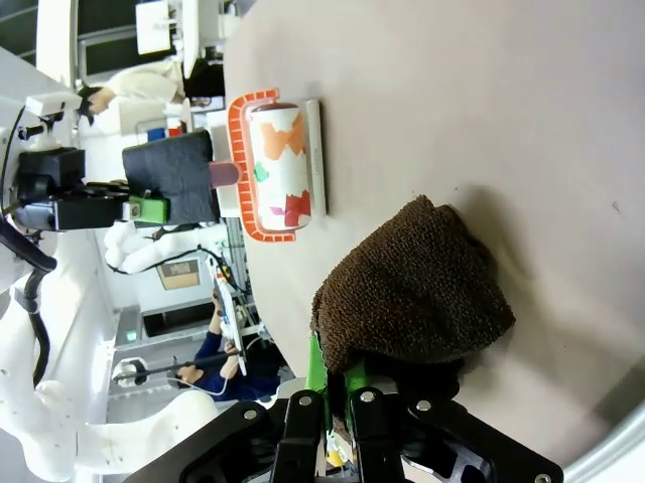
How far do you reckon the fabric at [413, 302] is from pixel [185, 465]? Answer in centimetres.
9.0 cm
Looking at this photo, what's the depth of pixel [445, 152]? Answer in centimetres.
18.1 cm
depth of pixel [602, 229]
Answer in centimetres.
10.7 cm
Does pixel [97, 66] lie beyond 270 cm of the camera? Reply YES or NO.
YES
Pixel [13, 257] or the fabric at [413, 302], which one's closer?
the fabric at [413, 302]
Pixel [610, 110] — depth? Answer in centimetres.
9.2 cm
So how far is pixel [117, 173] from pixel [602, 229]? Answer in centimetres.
589.2 cm
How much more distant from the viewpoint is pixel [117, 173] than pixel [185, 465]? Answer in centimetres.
484.8 cm
